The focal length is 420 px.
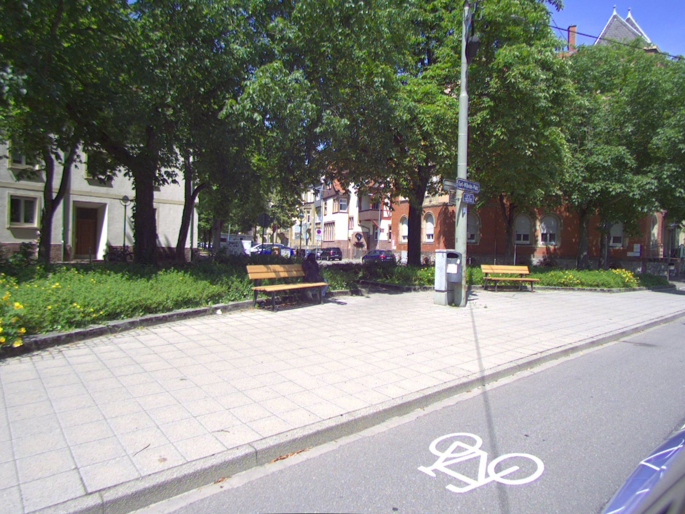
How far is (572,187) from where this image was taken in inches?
758

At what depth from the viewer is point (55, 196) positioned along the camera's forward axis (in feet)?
64.4

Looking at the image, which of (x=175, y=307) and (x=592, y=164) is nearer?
(x=175, y=307)

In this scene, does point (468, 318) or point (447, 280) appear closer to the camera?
point (468, 318)

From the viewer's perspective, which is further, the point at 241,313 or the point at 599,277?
the point at 599,277

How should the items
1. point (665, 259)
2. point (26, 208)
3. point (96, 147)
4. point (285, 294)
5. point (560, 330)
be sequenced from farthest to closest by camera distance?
point (665, 259) → point (26, 208) → point (96, 147) → point (285, 294) → point (560, 330)

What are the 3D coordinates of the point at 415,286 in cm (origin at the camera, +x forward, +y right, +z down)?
(1328, 221, 87)

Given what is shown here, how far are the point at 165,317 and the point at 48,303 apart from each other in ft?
5.41

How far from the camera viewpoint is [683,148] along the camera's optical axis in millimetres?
18486

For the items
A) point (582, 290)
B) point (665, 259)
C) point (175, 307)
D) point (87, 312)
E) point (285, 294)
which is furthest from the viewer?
point (665, 259)

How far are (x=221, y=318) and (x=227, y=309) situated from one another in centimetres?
75

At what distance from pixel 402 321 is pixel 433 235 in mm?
31104

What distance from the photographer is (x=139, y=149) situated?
1130 cm

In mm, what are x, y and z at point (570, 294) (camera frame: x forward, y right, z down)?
(14309, 7339, 1172)

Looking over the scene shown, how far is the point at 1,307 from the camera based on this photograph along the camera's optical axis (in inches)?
185

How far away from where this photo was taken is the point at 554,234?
1422 inches

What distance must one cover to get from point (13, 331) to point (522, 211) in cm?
3686

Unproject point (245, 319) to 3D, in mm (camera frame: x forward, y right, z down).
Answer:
(7071, -1633, 1012)

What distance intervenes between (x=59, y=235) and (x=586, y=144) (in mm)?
26916

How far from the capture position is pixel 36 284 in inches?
253

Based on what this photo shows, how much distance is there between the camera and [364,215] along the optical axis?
5619 cm

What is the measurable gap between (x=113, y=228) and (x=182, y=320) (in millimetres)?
21937

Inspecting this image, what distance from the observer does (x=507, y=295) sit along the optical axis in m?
13.1
